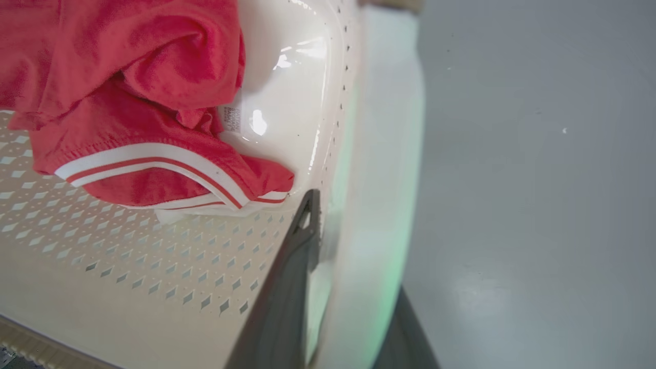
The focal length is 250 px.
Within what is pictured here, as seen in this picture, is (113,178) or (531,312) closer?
(113,178)

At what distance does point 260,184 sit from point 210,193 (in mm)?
40

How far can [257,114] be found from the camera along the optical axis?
0.220 meters

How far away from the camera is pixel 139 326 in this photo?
5.54 inches

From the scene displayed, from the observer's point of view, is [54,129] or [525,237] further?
[525,237]

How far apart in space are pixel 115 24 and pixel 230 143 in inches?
4.40

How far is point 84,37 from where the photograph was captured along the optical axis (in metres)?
0.133

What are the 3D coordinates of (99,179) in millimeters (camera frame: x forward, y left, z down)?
(169, 155, -3)

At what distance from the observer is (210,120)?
0.209 meters

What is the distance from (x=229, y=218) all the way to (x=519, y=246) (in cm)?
26.0

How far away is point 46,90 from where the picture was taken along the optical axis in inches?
5.60

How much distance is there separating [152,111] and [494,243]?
30.1 cm

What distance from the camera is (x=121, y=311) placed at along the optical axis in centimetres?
14.7

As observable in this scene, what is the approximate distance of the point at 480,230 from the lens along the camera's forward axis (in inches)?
8.85

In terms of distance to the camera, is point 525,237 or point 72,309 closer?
point 72,309

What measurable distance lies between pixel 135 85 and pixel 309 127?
0.123 m

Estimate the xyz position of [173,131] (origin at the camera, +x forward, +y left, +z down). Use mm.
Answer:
(184, 112, -38)

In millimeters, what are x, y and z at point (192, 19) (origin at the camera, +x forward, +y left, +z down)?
(148, 80, -98)

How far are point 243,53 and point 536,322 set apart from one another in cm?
37.3

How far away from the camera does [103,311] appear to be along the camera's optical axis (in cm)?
14.4

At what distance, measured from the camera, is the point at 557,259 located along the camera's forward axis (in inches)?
8.80
